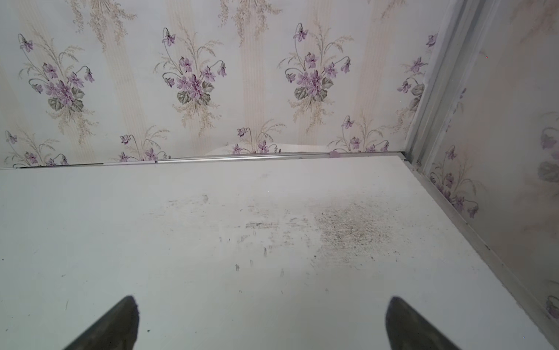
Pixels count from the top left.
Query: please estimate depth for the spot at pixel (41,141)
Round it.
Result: 46cm
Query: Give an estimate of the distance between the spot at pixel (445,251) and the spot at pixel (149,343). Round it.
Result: 35cm
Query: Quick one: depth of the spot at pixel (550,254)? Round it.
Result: 33cm
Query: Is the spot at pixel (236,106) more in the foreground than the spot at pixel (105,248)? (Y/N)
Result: N
